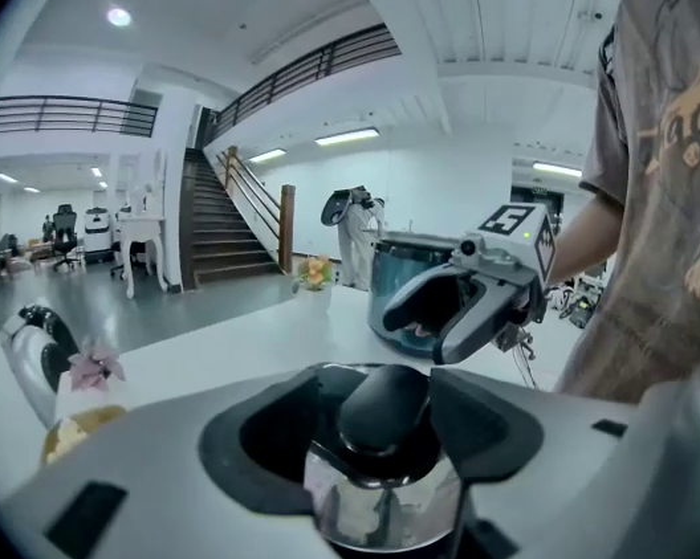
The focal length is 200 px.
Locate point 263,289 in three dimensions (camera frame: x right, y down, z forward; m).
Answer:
(-0.990, 0.115, 2.217)

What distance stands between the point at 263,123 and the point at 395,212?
301.9 cm

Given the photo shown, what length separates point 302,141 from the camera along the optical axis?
3800mm

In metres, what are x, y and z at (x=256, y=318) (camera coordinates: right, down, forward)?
(-0.233, 0.097, 0.477)

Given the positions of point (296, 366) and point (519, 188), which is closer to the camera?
point (296, 366)

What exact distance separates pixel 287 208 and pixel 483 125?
10.610ft

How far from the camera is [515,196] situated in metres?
3.35

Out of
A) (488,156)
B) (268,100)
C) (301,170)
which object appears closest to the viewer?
(488,156)

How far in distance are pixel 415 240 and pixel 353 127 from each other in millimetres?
3868

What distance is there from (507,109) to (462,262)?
3.23 m

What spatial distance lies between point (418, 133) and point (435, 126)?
30.5 centimetres

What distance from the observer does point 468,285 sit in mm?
187

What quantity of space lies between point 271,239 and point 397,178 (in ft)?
10.13

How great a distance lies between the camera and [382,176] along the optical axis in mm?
3183

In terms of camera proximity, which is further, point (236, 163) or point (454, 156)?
point (236, 163)

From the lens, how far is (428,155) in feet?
8.86

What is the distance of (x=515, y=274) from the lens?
0.488 feet

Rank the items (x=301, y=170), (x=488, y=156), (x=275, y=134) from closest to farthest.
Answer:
(x=488, y=156)
(x=275, y=134)
(x=301, y=170)

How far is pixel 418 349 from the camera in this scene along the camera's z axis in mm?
325

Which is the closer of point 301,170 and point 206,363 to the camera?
point 206,363

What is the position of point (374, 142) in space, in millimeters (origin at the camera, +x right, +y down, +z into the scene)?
(391, -2477, 3136)

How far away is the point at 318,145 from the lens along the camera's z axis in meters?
3.75

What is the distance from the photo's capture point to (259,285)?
2331mm
